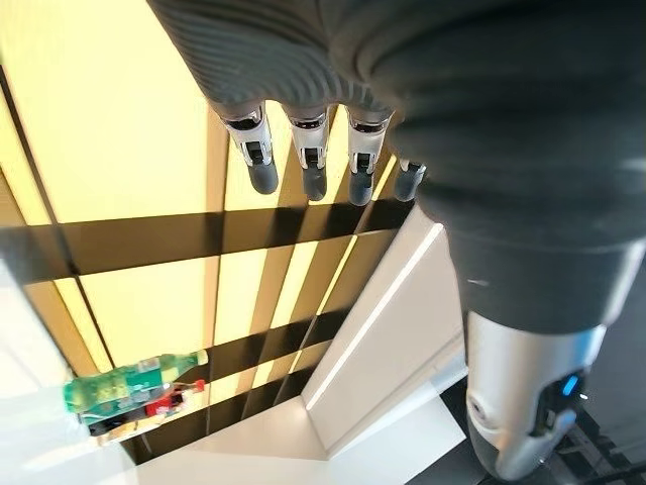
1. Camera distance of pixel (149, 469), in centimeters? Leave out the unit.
108.7
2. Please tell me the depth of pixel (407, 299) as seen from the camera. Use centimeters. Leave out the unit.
78.1
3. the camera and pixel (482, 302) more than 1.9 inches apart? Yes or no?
Yes
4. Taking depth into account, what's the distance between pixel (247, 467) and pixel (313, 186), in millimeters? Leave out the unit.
1300
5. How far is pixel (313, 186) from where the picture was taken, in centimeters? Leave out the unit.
17.1
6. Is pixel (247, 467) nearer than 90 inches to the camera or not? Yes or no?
Yes
